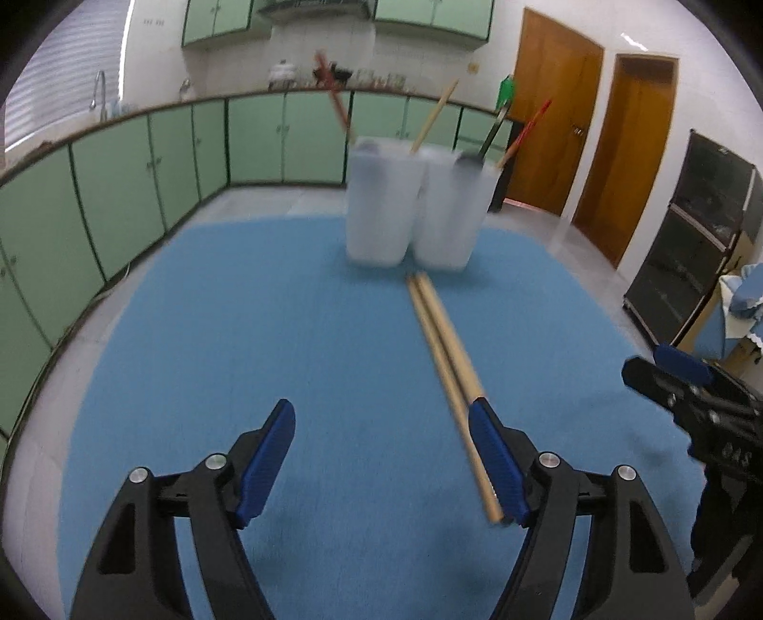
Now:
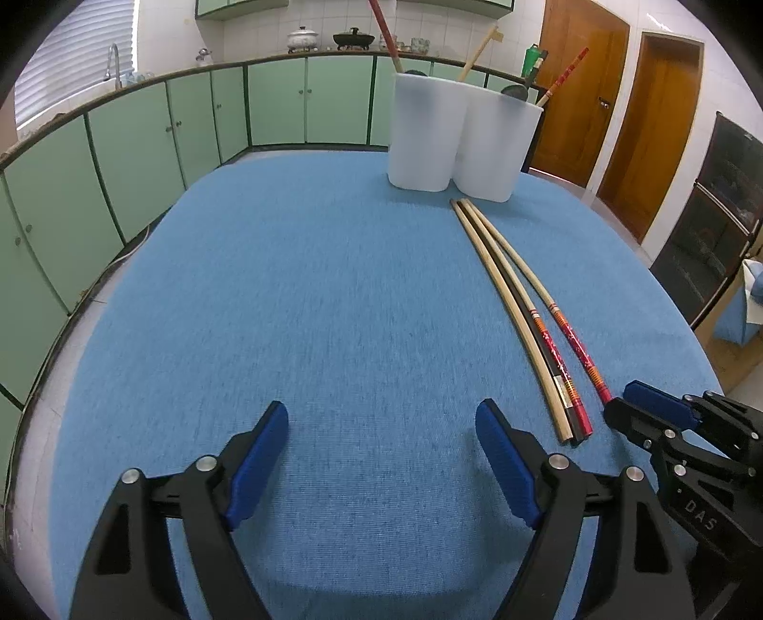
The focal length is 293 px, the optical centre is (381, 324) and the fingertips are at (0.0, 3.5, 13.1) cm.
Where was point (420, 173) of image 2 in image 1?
[376, 248]
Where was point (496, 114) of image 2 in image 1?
[451, 185]
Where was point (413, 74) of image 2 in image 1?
[368, 152]
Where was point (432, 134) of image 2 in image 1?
[387, 210]
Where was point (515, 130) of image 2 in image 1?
[471, 198]
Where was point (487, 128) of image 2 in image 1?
[443, 198]
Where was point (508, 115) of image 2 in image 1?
[463, 185]
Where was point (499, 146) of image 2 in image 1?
[455, 213]
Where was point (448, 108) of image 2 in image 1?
[403, 184]
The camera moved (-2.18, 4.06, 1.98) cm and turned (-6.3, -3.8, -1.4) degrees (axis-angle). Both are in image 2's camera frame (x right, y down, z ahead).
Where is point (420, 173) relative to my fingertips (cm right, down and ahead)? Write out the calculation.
Match in image 1: (376, 248)
Lens distortion: too large to triangulate
Depth: about 26.1 cm
Right of the camera: about 3.9 cm
Down from the camera: about -14.9 cm
From the fingertips = (right, down, depth) - fingertips = (3.9, -14.9, 26.1) - (0.0, 3.5, 13.1) = (3.9, -18.4, 13.0) cm
Would closing now pinch that exact spot? no
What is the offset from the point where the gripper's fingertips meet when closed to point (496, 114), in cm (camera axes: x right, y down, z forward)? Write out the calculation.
Match in image 1: (451, 185)
Lens distortion: too large to triangulate
Depth: about 20.4 cm
Right of the camera: about 10.6 cm
Down from the camera: about -19.4 cm
From the fingertips = (right, down, depth) - fingertips = (10.6, -19.4, 20.4) - (0.0, 3.5, 13.1) = (10.6, -22.9, 7.3) cm
Would closing now pinch that exact spot? no
